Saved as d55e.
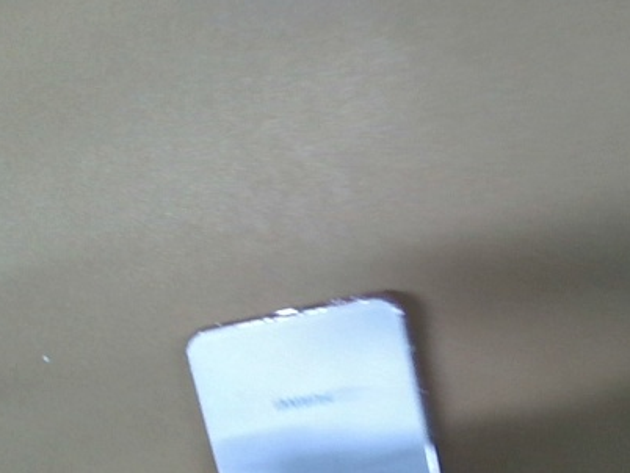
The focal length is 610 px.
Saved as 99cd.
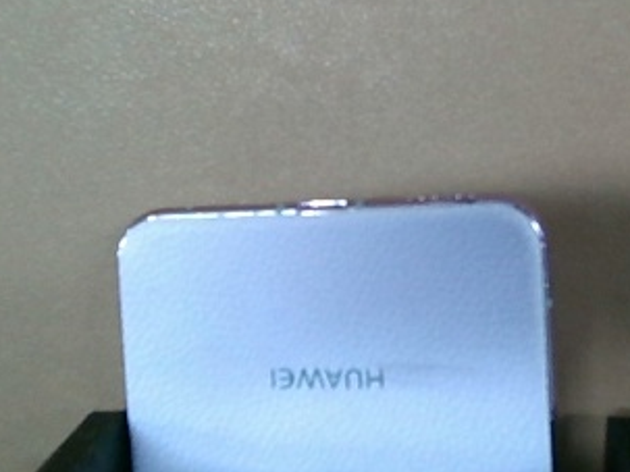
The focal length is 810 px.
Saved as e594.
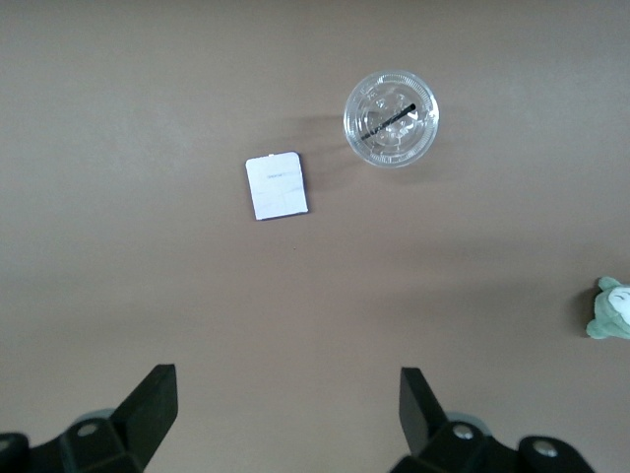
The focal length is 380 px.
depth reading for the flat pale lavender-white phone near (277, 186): 0.533 m
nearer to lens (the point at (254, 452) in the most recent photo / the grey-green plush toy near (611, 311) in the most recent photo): the grey-green plush toy near (611, 311) in the most recent photo
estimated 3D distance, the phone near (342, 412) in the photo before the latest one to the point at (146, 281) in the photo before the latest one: 0.040 m
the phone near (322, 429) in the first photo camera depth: 0.190 m
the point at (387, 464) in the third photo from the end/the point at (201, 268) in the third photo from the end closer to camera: the point at (387, 464) in the third photo from the end
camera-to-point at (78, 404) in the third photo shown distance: 0.599 m
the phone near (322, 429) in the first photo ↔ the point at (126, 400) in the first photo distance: 0.079 m
